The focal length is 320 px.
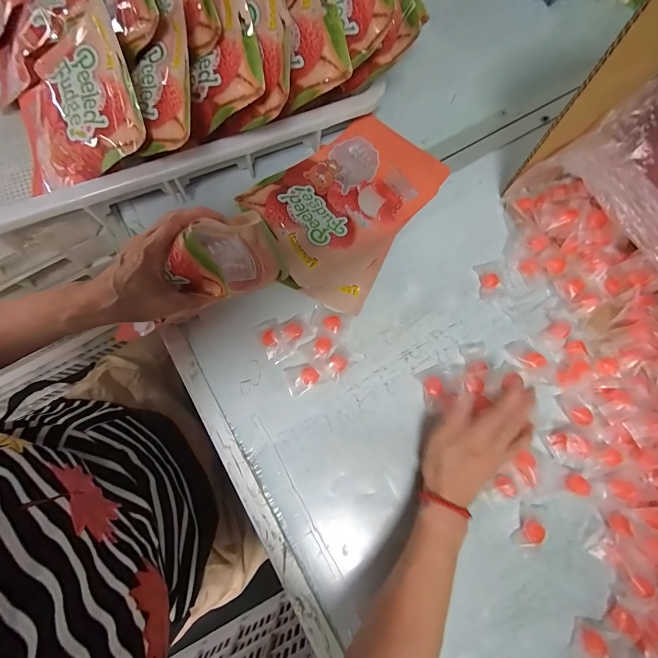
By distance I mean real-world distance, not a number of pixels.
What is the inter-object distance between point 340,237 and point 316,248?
37mm

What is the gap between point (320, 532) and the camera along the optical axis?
0.357 metres

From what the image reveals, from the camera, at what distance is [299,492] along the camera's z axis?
36.6 centimetres

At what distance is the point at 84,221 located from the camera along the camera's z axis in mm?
435

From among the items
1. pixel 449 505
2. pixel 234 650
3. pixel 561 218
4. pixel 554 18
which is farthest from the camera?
pixel 234 650

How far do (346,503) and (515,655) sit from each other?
224 millimetres

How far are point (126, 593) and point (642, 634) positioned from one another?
491 millimetres

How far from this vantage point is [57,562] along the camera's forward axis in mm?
198

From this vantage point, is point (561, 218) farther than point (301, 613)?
Yes

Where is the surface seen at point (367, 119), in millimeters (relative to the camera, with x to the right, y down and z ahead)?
(56, -301, 460)

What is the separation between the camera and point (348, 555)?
0.351 meters

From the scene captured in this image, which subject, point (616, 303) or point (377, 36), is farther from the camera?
point (616, 303)

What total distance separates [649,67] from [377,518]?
0.514 meters

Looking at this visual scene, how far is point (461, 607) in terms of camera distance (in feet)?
1.125

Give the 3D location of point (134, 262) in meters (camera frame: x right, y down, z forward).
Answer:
(-0.168, -0.058, 0.276)

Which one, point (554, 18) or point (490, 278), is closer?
point (490, 278)

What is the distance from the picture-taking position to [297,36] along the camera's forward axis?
35.4 centimetres

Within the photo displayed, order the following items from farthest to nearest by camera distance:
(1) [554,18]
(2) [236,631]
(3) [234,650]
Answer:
(2) [236,631], (3) [234,650], (1) [554,18]

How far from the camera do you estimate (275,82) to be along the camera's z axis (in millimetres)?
334

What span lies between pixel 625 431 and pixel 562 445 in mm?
69

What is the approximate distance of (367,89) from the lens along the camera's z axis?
0.422 metres

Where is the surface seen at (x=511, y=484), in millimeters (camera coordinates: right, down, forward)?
(205, 173, 357)

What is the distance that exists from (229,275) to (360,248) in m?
0.170
